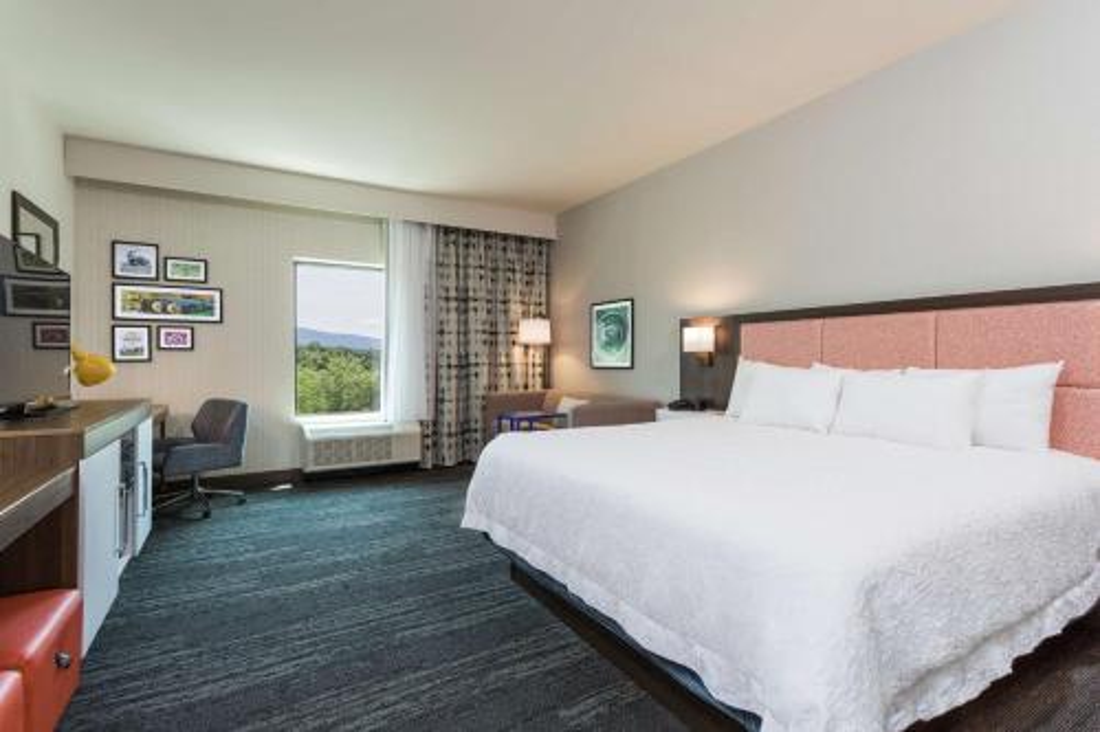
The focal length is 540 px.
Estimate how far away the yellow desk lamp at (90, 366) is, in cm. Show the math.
Edge pixels: (71, 370), (115, 370)
Real span: about 23.8 cm
Span in pixels = 115 - 71 = 44 px
Distance = focal length * real span / span in pixels = 540 * 23.8 / 44 = 292.1 cm
